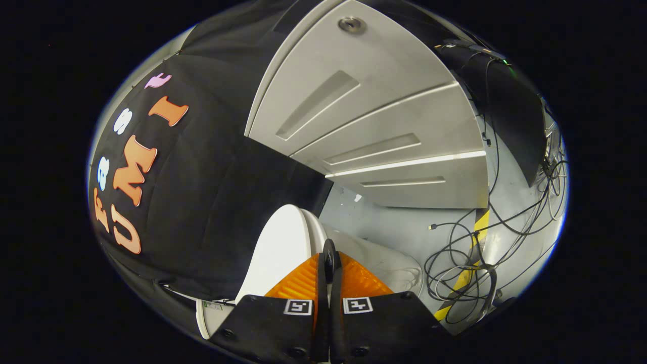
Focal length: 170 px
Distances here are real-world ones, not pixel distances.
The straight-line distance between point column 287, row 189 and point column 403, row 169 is 991 mm.
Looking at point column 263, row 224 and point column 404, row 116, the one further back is point column 263, row 224.
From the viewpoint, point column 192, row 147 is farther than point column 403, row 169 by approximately 432 mm.
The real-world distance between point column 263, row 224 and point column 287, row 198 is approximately 285 mm.
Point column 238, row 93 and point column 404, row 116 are 1133 mm apart.
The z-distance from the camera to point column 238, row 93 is 811 mm.
